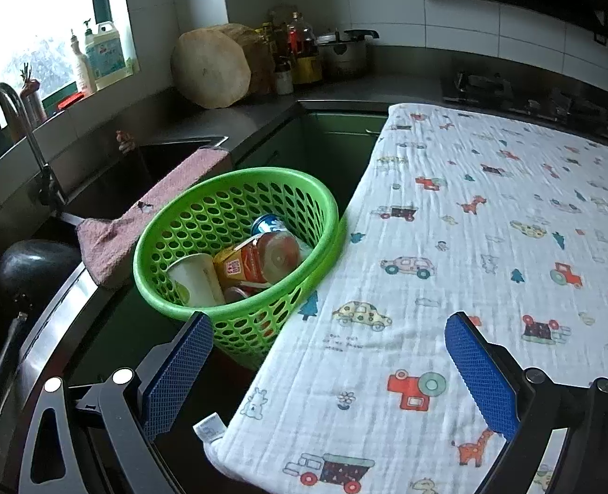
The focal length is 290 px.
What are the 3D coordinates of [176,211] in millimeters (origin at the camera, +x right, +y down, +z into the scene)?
(-197, -52, 413)

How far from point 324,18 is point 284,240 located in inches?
46.89

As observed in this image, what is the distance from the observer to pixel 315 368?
0.216 meters

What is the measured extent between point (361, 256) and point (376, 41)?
3.807 ft

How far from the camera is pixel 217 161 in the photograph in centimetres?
55.2

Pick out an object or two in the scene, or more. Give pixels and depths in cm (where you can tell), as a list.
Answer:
- cloth-covered table (491, 235): 28.3 cm
- white paper cup (193, 280): 35.6 cm
- clear plastic cup (280, 254)
- round wooden block (212, 69): 78.1 cm
- blue can (269, 224)
- green perforated basket (177, 231): 41.6 cm

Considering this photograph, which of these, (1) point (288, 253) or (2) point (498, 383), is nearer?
(2) point (498, 383)

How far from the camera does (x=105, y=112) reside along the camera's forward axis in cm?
68.8

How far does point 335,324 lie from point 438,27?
4.118ft

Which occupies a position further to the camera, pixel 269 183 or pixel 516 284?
pixel 269 183

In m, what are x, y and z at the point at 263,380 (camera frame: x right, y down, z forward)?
(-0.034, 0.107, 0.215)

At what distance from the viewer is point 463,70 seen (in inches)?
32.34

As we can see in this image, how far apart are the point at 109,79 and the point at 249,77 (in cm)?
49.6

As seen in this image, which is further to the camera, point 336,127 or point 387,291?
point 336,127

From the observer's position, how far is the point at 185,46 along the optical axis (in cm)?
75.1

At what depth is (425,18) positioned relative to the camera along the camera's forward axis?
2.754 feet

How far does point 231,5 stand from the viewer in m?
0.743

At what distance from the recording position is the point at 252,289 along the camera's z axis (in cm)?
35.4
